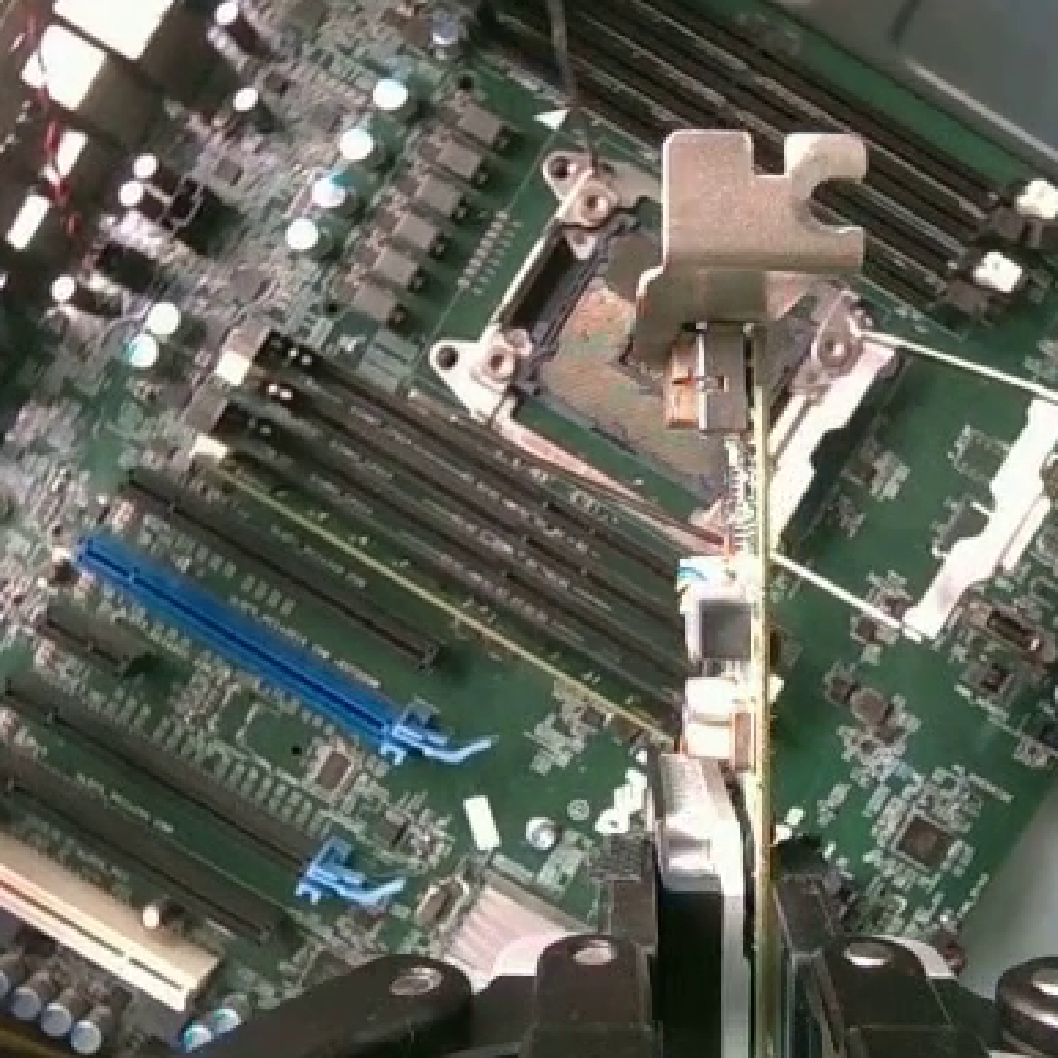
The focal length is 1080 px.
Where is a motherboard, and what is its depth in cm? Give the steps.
Location: (283, 672)
Endpoints: (59, 307), (990, 870)
Size in the image = √((990 − 59)² + (870 − 307)²) = 1088 px
Actual size ≈ 28.1 cm
Depth = focal length × actual size ÷ size in the image = 1080 × 28.1 ÷ 1088 = 27.9 cm
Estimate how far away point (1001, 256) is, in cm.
26.5
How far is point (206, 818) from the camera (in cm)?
27.2
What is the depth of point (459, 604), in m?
0.27
